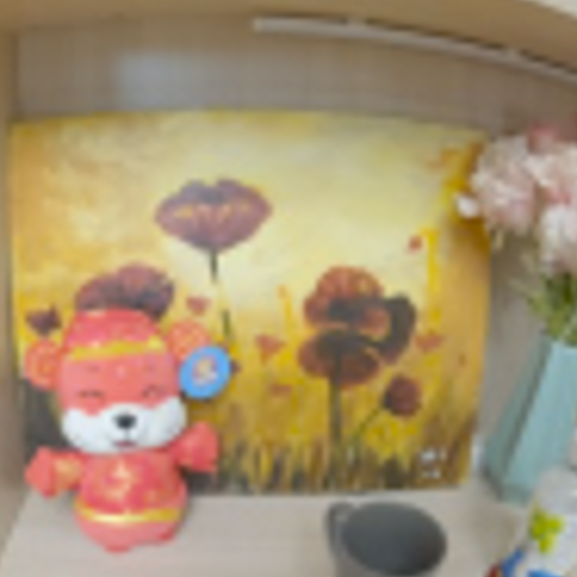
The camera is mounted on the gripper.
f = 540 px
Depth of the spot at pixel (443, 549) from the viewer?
Its depth is about 37.1 centimeters.
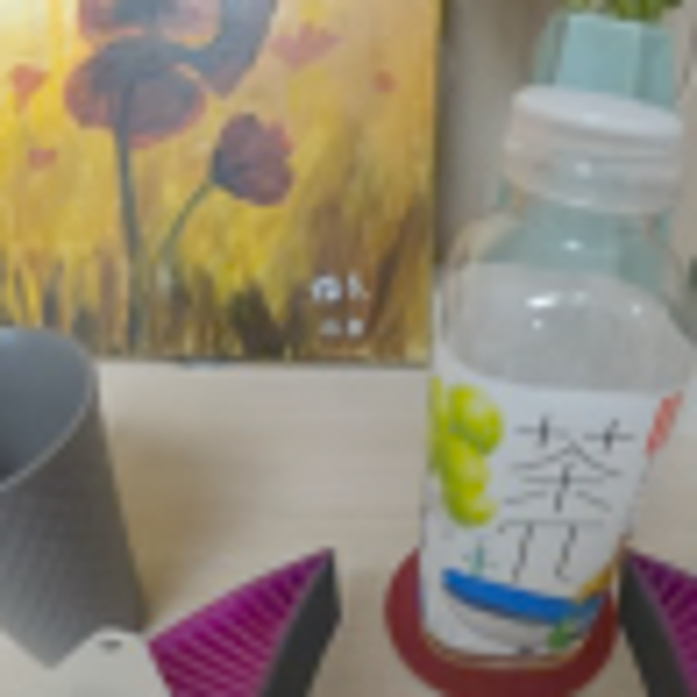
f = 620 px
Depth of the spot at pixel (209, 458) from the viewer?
Its depth is about 30.2 centimeters.
